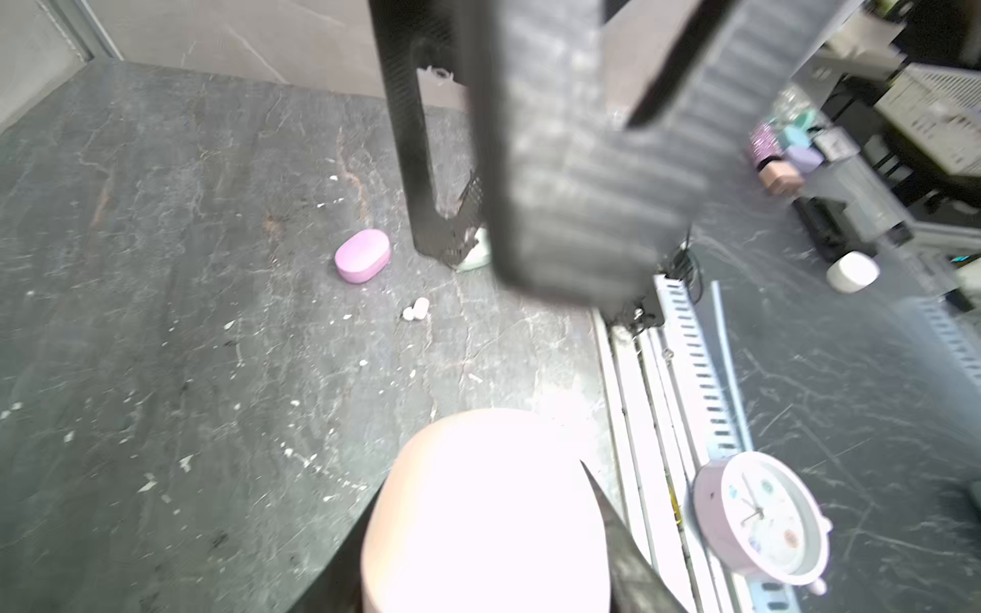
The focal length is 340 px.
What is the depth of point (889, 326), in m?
0.439
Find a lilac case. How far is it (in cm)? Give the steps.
Location: (362, 255)
Edge pixels: (339, 274), (388, 237)
Size in pixels = √((388 - 339)² + (274 - 237)²) = 61 px
Real size ≈ 6.1 cm
Distance = focal length · real size / size in pixels = 340 · 6.1 / 61 = 34.0 cm
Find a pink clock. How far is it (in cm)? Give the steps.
Location: (759, 517)
Edge pixels: (713, 551), (810, 492)
Size in pixels = √((810 - 713)² + (551 - 492)²) = 114 px
Real size ≈ 9.3 cm
Distance = focal length · real size / size in pixels = 340 · 9.3 / 114 = 27.7 cm
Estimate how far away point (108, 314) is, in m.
0.314
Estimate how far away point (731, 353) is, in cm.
38.6
